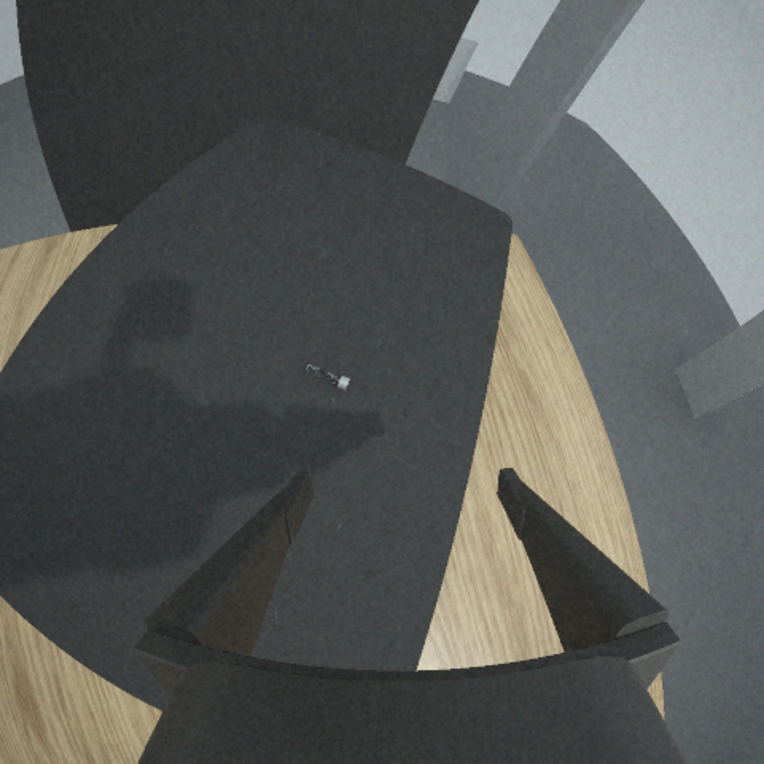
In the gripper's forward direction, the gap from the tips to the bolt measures 84 millimeters.
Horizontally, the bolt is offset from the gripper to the left.
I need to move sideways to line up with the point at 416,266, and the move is 10 millimeters to the right.
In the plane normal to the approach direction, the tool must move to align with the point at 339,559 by 33 millimeters to the left and 61 millimeters down.
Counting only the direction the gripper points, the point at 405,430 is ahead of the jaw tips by 85 millimeters.
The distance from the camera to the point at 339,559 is 164 millimeters.
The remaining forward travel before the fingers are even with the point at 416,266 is 168 millimeters.
